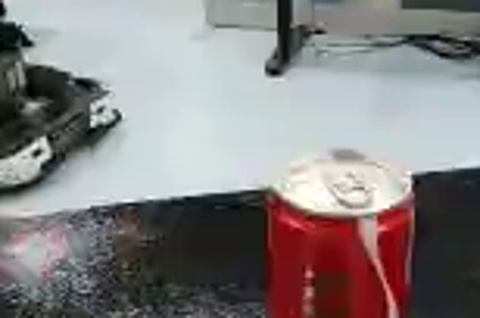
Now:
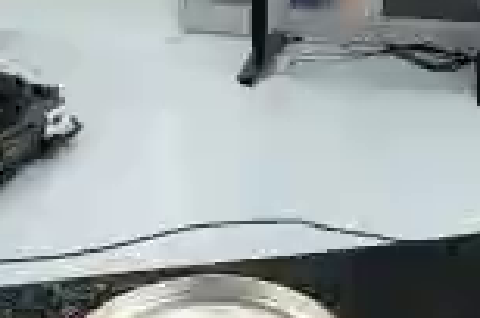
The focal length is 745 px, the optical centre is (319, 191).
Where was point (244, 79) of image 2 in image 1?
[271, 70]
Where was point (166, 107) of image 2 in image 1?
[199, 98]
